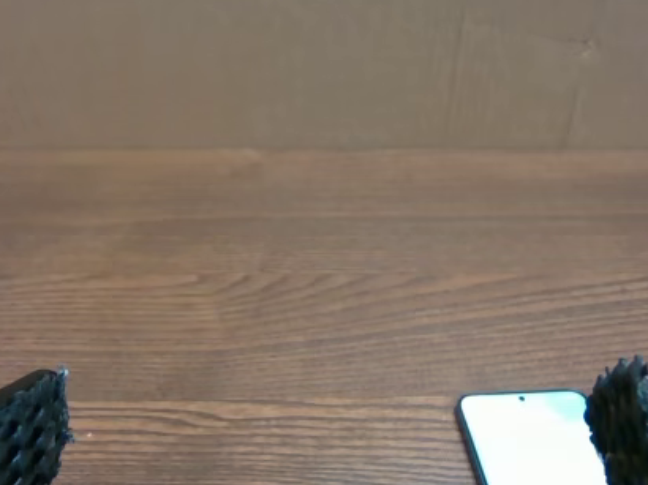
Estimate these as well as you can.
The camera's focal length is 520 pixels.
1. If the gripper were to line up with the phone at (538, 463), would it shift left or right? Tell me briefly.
Compared with the jaws, the phone at (538, 463) is off to the right.
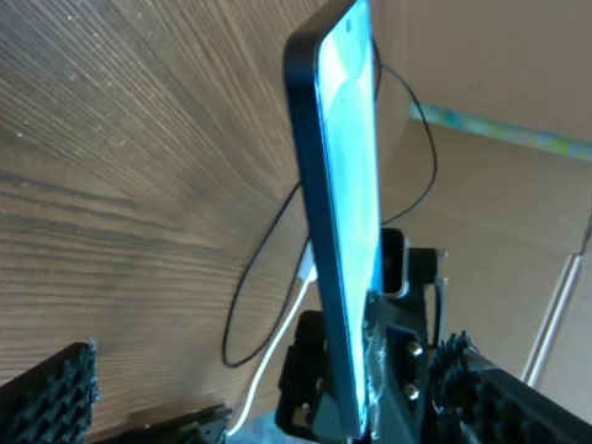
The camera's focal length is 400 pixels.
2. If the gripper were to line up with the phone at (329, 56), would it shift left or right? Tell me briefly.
Compared with the jaws, the phone at (329, 56) is off to the right.
